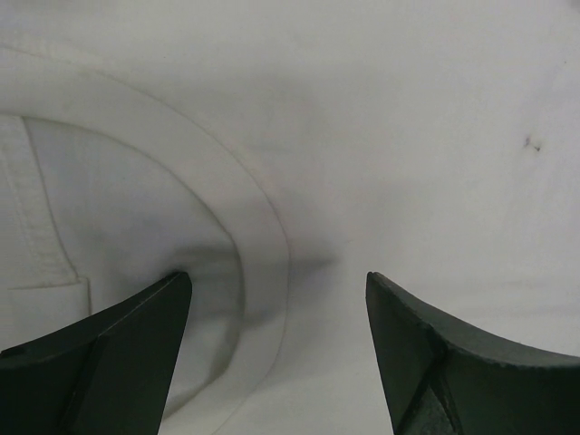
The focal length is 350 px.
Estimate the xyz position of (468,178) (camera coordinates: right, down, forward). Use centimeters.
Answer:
(9.1, -2.2, 18.5)

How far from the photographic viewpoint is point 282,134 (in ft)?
0.49

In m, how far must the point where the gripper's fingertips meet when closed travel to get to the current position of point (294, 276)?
0.02

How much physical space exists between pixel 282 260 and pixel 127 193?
7.1 cm

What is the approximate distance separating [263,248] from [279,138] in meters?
0.05

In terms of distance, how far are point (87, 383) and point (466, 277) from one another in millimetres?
189

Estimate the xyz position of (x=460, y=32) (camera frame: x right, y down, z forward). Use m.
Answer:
(0.078, -0.089, 0.166)

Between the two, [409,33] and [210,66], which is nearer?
[210,66]

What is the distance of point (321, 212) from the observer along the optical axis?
6.42 inches

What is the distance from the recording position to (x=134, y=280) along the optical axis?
0.471 ft

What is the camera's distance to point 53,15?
0.385ft

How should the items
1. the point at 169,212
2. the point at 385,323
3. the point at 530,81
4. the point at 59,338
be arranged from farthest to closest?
the point at 530,81 > the point at 169,212 > the point at 385,323 > the point at 59,338

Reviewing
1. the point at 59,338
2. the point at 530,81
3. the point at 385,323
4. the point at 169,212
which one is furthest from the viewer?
the point at 530,81

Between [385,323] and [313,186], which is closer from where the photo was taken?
[385,323]

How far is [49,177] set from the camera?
0.13 m

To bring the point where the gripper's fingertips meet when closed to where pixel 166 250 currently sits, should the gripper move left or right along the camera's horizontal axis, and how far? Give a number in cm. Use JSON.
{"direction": "left", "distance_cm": 4.5}

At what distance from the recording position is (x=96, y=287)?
0.14 metres

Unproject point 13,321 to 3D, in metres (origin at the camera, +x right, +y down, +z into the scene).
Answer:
(-0.107, 0.038, 0.133)

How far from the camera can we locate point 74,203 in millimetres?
131

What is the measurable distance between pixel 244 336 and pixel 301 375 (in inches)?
1.54

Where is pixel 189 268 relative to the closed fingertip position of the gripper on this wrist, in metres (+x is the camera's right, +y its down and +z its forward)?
(-0.037, -0.004, 0.001)

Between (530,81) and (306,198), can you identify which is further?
(530,81)

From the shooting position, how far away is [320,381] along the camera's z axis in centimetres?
18.3

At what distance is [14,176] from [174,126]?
0.06 metres

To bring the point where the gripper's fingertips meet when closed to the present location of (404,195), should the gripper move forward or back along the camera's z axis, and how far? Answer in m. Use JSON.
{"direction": "forward", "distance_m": 0.027}

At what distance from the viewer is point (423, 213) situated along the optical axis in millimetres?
181

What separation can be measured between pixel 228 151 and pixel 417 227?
102mm
